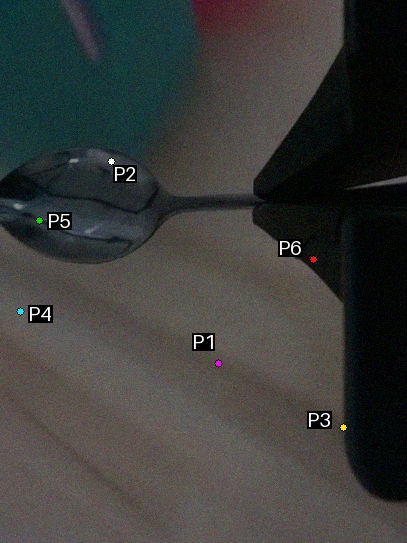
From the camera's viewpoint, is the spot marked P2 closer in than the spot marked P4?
Yes.
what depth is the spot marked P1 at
167 mm.
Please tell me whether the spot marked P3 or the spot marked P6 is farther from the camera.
The spot marked P3.
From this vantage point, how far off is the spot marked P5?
102 mm.
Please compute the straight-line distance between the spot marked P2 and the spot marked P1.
102 mm.
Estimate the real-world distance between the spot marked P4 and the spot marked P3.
172 mm.
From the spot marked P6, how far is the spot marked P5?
76 mm.
